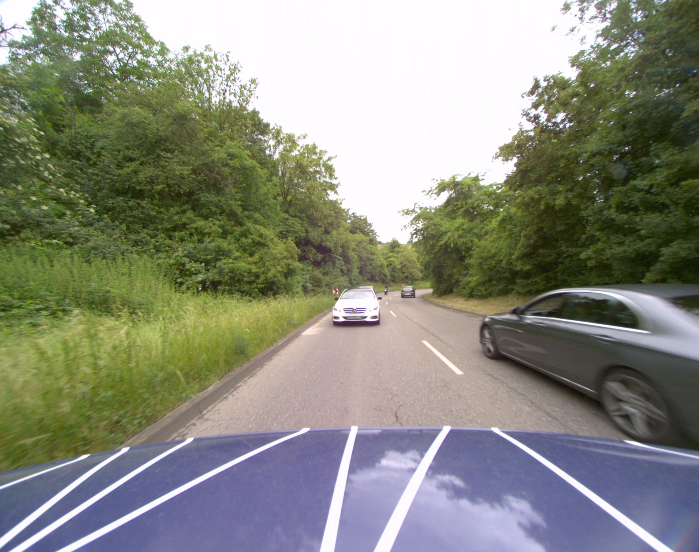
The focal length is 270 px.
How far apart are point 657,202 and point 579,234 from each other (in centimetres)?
287

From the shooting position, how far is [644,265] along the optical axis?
7024 mm

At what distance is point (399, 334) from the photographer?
29.5 feet

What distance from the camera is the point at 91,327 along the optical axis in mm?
5627

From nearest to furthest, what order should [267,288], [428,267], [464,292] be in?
1. [267,288]
2. [464,292]
3. [428,267]

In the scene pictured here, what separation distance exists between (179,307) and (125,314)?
52.0 inches

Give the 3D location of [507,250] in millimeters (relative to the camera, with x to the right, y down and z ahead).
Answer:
(7540, -1207, 12956)

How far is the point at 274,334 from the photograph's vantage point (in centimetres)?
726

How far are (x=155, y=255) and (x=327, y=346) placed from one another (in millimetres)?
8335

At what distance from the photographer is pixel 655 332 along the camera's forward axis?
2.39 metres

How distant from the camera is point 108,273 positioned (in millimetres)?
8106

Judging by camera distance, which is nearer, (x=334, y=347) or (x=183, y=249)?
(x=334, y=347)

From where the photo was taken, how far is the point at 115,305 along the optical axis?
23.2ft

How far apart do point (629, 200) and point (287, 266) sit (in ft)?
41.5

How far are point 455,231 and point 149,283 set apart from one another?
62.2ft

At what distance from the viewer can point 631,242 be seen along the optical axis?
22.7 ft

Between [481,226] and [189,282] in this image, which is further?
[481,226]

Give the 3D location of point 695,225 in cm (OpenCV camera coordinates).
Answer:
(669, -96, 521)

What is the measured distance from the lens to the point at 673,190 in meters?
6.05

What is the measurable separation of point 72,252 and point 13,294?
3.18 meters

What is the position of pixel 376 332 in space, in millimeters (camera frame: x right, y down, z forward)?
(990, 2038, 9771)

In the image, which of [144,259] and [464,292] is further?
[464,292]

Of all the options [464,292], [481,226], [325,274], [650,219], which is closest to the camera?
[650,219]
